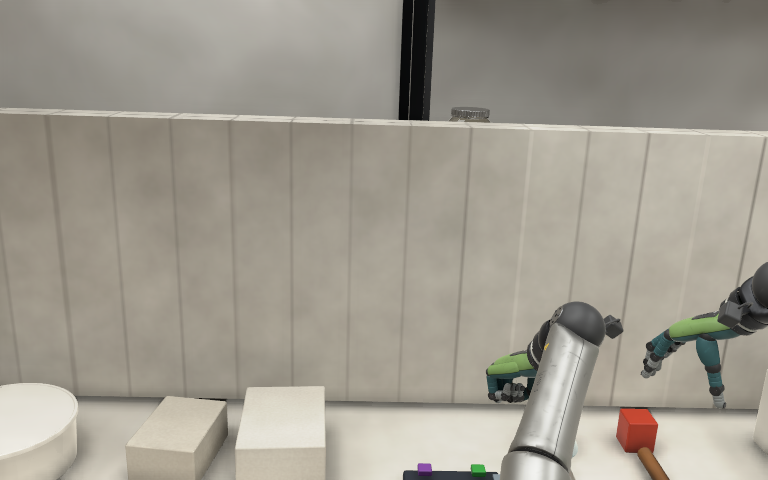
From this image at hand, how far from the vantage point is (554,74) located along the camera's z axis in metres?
1.986

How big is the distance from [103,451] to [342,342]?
0.522 meters

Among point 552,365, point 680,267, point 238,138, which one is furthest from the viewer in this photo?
point 680,267

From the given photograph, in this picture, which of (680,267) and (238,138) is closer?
(238,138)

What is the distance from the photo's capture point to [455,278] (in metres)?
1.479

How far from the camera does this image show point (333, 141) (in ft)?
4.559

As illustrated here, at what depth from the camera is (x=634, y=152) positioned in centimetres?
140.7

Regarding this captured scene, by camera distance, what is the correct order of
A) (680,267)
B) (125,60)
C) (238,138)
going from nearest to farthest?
(238,138)
(680,267)
(125,60)

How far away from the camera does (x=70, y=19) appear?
6.293 ft

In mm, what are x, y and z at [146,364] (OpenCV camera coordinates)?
(-522, 274, 1524)

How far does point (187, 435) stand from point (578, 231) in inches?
34.54

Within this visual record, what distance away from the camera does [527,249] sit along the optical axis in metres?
1.463

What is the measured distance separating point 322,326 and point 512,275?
42.4 centimetres

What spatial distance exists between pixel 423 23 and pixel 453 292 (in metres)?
0.566

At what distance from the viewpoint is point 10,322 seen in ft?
4.887

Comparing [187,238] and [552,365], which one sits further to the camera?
[187,238]

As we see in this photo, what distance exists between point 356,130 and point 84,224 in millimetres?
595

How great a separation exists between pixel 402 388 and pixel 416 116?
1.974 feet

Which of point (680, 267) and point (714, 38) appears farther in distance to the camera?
point (714, 38)

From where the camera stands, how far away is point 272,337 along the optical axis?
151.1 cm

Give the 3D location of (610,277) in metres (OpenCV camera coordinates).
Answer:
(0.485, 0.080, 1.485)

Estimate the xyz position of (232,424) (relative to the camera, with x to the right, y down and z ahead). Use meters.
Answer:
(-0.321, 0.391, 1.471)

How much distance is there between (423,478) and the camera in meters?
1.274
